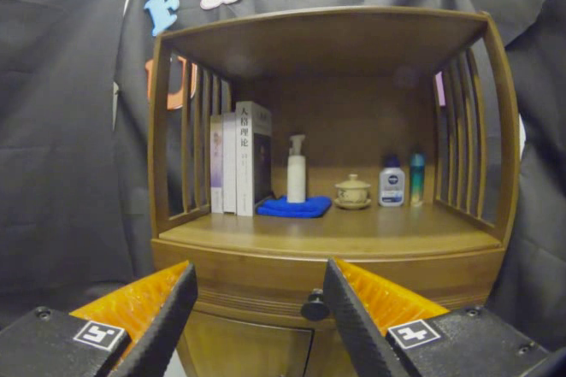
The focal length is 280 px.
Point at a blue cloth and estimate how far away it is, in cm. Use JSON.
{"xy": [275, 206], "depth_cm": 57.0}
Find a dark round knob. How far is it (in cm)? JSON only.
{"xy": [313, 311], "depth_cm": 28.7}
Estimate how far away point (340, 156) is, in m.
0.66
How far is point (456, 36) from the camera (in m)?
0.34
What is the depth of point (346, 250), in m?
0.35
